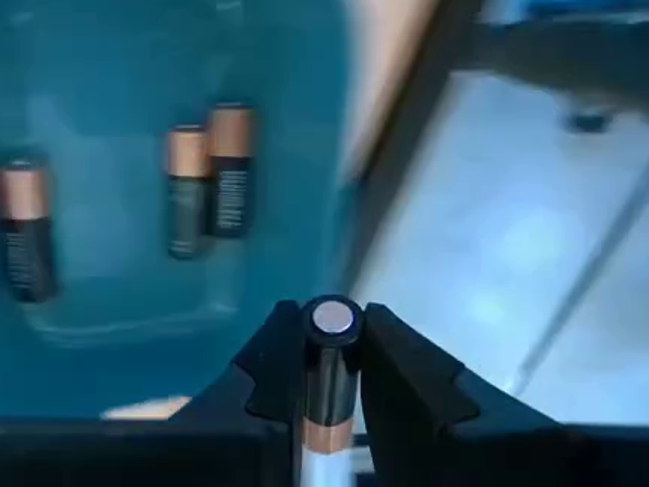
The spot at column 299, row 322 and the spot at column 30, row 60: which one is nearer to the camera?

spot at column 299, row 322

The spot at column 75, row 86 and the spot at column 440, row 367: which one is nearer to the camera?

spot at column 440, row 367

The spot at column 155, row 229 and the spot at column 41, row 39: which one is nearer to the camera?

spot at column 41, row 39

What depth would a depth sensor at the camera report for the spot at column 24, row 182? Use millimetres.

142

